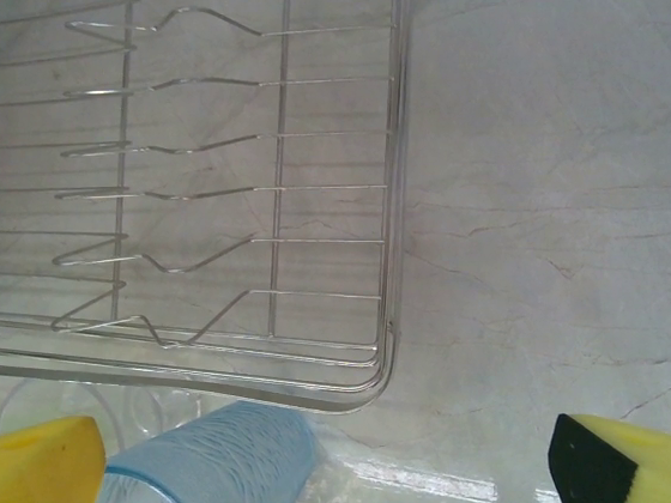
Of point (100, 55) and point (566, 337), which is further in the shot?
point (100, 55)

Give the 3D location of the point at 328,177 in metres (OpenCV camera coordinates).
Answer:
(-0.004, -0.045, 0.292)

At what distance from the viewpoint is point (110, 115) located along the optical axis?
33.3 centimetres

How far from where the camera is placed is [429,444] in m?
0.271

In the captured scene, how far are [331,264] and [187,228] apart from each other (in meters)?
0.103

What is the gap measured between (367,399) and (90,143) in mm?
265

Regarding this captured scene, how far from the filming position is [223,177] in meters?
0.309

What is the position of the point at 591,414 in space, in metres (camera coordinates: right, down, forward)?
(0.136, 0.087, 0.252)

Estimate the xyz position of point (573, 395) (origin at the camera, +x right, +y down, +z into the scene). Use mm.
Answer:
(128, 78, 254)

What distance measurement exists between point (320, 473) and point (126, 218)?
0.708 feet

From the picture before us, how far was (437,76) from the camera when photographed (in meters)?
0.278

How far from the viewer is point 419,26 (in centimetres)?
28.2

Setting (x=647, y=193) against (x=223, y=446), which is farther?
(x=647, y=193)

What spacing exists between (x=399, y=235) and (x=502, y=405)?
11.2 cm

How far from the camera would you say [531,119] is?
0.869 feet

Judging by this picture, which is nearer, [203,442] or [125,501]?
[125,501]

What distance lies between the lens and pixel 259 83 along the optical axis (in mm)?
295

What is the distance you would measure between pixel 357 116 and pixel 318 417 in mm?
186

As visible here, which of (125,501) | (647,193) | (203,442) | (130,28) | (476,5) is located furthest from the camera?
(130,28)

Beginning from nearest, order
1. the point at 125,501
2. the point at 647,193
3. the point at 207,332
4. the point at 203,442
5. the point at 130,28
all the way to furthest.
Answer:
the point at 125,501, the point at 203,442, the point at 647,193, the point at 207,332, the point at 130,28

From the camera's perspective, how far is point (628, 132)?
0.830 ft

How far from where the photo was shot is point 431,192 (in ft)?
0.907

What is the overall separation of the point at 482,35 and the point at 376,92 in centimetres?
6.6
